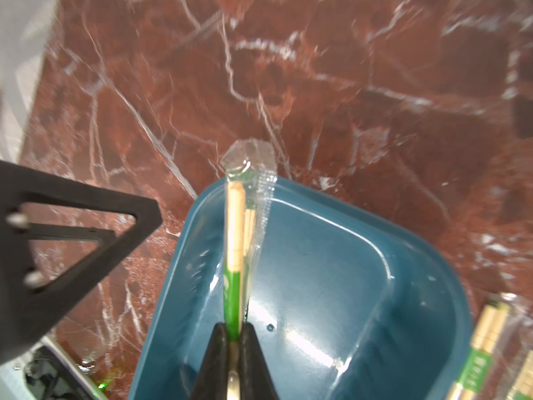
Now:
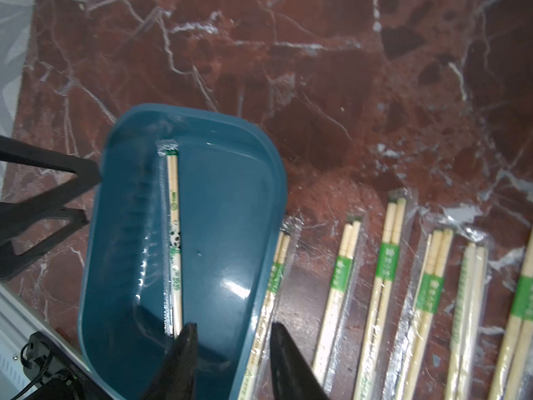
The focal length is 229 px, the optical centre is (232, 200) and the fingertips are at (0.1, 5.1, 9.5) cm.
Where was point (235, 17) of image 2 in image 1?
[321, 45]
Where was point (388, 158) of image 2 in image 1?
[494, 252]
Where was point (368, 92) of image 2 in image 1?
[482, 171]
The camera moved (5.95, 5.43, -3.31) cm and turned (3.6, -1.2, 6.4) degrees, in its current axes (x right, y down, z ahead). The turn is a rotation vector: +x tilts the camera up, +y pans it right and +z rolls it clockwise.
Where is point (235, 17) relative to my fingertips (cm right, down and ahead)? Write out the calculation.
Match in image 1: (321, 45)
Lens distortion: small
Without the rotation = (321, 45) rotated by (-3.6, 1.2, -6.4) degrees = (306, 55)
Shift in x = 306 − 235 = 71 px
Pixels from centre = 306 − 232 = 74 px
Depth = (focal length × move right − pixels from centre × move ahead) ÷ shift = (229 × 5.95 − 74 × (-3.31)) ÷ 71 = (1362.55 − (-244.94)) ÷ 71 = 1607.49 ÷ 71 = 22.6 cm
Right of the camera ≈ 0.3 cm
Down from the camera ≈ -16.9 cm
From the fingertips = (right, down, depth) − fingertips = (0.3, -16.9, 22.6) − (0.1, 5.1, 9.5) = (0.2, -22.0, 13.1) cm
Is that point where the fingertips would close? no
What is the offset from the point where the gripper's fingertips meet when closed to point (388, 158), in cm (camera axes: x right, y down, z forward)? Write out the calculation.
Match in image 1: (494, 252)
Lens distortion: small
Without the rotation = (494, 252) rotated by (-3.6, 1.2, -6.4) degrees = (514, 238)
Shift in x = 514 − 388 = 126 px
Pixels from centre = 514 − 232 = 282 px
Depth = (focal length × move right − pixels from centre × move ahead) ÷ shift = (229 × 5.95 − 282 × (-3.31)) ÷ 126 = (1362.55 − (-933.42)) ÷ 126 = 2295.97 ÷ 126 = 18.2 cm
Right of the camera = (x − centre x) × depth ÷ focal length = (388 − 232) × 18.2 ÷ 229 = 12.4 cm
Down from the camera = (y − centre y) × depth ÷ focal length = (158 − 200) × 18.2 ÷ 229 = -3.3 cm
From the fingertips = (right, down, depth) − fingertips = (12.4, -3.3, 18.2) − (0.1, 5.1, 9.5) = (12.3, -8.4, 8.7) cm
Is that point where the fingertips would close? no
